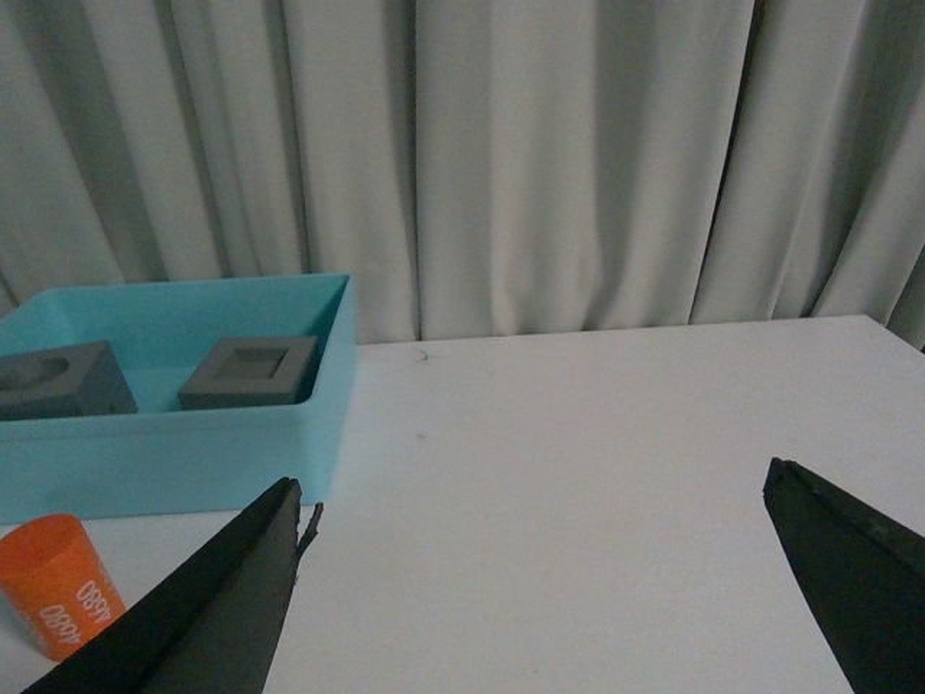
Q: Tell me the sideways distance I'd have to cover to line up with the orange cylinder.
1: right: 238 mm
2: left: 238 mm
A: 2
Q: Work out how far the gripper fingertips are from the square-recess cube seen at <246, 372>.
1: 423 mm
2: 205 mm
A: 1
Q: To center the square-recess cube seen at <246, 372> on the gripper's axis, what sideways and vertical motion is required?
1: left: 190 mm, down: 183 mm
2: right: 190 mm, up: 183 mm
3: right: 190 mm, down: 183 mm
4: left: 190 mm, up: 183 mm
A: 1
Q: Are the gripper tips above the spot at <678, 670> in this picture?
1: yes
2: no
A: 1
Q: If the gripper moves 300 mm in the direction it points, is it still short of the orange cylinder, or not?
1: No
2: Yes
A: 1
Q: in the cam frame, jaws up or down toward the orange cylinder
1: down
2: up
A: 1
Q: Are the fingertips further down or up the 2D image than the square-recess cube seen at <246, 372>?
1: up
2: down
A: 2
